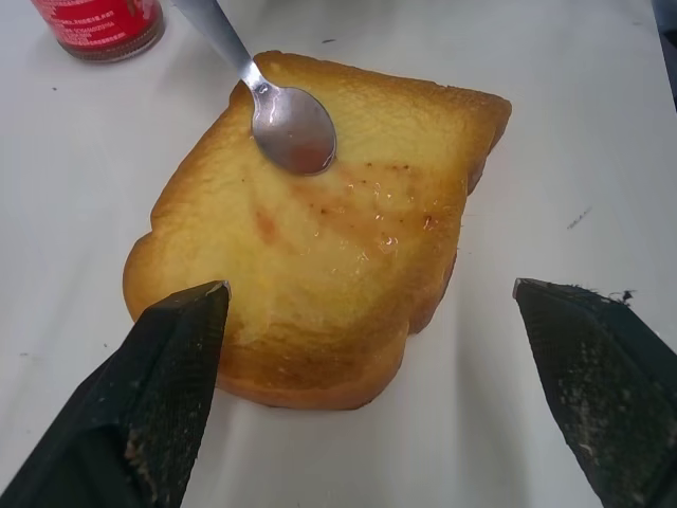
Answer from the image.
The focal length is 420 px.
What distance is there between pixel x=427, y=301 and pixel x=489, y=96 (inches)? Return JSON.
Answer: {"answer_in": 3.6}
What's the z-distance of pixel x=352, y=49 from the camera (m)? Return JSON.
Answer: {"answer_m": 0.226}
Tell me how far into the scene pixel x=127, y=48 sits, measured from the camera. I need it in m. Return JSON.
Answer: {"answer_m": 0.223}
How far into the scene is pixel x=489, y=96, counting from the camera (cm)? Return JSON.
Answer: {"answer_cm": 16.4}
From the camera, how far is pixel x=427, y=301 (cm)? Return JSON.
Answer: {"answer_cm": 12.5}
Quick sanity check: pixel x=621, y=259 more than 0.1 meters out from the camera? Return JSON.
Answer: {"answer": true}
